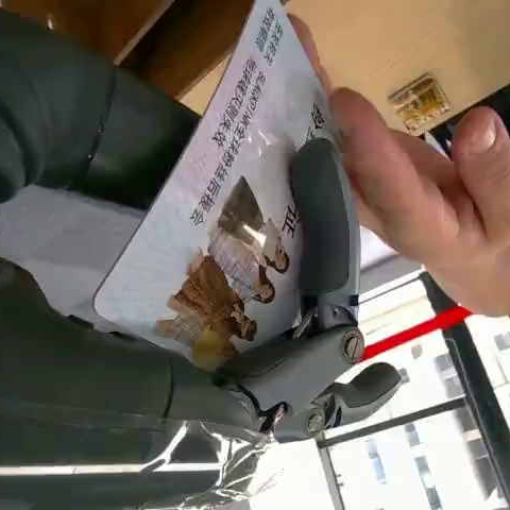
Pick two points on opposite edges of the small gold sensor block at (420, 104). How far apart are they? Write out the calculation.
Actual size ~ 5.7 cm
Opposite edges: (400, 117), (443, 90)
Apparent size = sqrt((443 - 400)**2 + (117 - 90)**2) = 51 px
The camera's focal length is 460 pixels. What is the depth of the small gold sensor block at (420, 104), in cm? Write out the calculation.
Depth = focal length * actual size / apparent size = 460 * 5.7 / 51 = 51.4 cm
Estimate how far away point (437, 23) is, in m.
0.434
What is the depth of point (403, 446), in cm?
331.9
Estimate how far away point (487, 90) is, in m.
0.561
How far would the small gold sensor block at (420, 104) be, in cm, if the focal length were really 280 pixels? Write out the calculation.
Depth = focal length * actual size / apparent size = 280 * 5.7 / 51 = 31.3 cm
